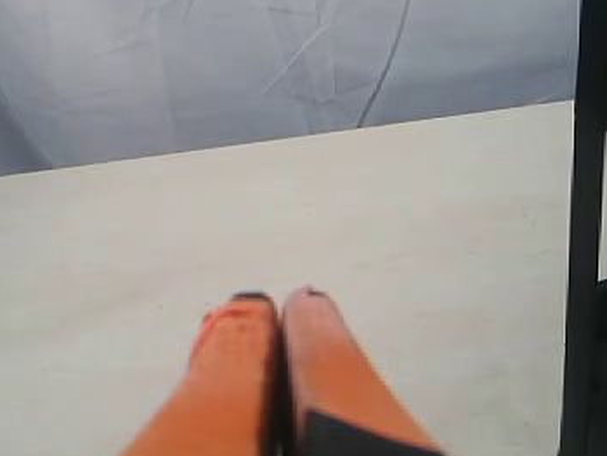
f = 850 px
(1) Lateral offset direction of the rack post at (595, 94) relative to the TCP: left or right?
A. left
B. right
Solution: B. right
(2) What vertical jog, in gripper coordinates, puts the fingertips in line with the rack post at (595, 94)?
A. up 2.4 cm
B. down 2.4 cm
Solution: B. down 2.4 cm
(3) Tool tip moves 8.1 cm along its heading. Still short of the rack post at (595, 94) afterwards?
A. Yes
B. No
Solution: A. Yes
